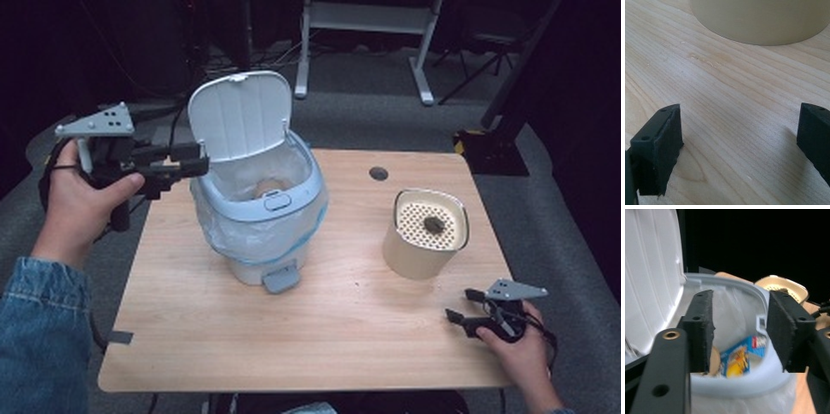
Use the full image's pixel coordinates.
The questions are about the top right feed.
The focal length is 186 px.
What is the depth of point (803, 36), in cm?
14.1
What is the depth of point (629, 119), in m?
0.11
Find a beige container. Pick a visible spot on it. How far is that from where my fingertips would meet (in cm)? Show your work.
Where the fingertips would meet: pixel (738, 113), depth: about 11.2 cm
Beige container: pixel (765, 21), depth: about 12.6 cm
Ahead = object depth - fingertip depth = 12.6 - 11.2 = 1.4 cm
Right of the fingertips: about 2.0 cm
Down from the fingertips: about -6.2 cm
Total distance = sqrt(ahead^2 + right^2 + down^2) = sqrt(1.4^2 + 2.0^2 + (-6.2)^2) = 6.7 cm
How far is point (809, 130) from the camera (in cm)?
8.1
